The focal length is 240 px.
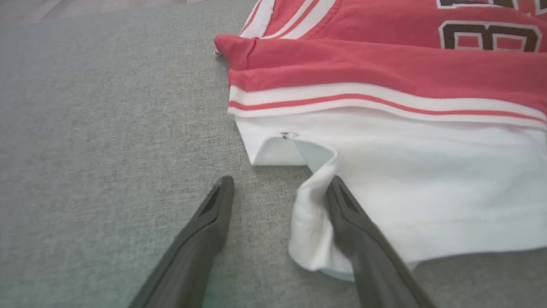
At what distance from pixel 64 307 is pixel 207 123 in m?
0.087

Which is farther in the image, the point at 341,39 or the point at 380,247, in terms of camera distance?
the point at 341,39

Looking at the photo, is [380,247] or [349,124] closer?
[380,247]

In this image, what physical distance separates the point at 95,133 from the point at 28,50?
0.470ft

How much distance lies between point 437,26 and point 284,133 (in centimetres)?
11.7

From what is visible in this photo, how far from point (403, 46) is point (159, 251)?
157 mm

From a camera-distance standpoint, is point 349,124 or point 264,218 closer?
point 264,218

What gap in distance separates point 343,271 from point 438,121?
8.7 cm

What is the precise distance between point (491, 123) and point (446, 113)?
0.021m

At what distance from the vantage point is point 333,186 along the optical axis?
0.093 metres

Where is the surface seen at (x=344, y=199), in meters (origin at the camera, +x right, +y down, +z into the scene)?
(0.027, 0.017, 0.087)

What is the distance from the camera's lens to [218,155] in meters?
0.108

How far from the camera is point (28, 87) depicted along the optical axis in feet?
0.471

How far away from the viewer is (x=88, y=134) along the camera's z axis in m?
0.116

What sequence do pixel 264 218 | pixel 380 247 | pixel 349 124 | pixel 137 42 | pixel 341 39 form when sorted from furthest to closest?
pixel 137 42 > pixel 341 39 > pixel 349 124 > pixel 264 218 > pixel 380 247

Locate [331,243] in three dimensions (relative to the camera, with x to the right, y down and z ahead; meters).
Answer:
(0.021, 0.032, 0.082)

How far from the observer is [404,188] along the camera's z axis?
0.319 ft

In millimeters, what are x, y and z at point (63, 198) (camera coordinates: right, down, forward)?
(-86, 18, 95)

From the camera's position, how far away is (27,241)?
84 millimetres

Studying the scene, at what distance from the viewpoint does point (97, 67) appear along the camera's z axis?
0.154 m

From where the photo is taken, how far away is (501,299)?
72mm

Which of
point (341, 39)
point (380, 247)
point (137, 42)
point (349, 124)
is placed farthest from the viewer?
point (137, 42)

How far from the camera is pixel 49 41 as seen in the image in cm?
18.8
